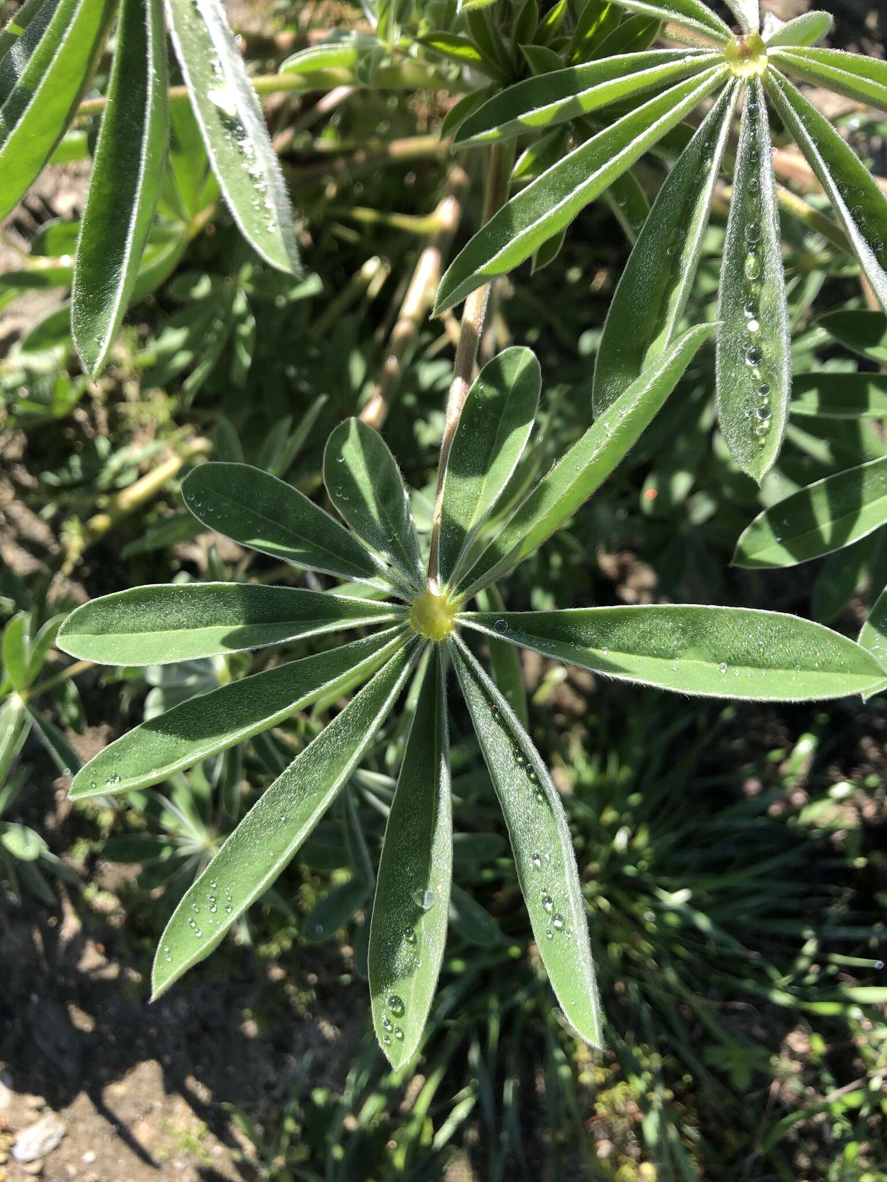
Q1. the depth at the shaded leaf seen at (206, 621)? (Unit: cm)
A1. 13.9 cm.

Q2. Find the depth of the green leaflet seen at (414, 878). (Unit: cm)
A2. 13.2 cm.

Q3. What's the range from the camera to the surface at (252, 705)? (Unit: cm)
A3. 13.4 cm.

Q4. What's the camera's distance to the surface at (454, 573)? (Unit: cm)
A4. 14.2 cm.

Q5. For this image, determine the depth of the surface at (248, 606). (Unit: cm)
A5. 14.1 cm.

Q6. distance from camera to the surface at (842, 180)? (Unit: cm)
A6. 13.2 cm.

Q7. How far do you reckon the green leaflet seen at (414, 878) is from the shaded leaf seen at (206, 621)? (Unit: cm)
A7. 4.0 cm.

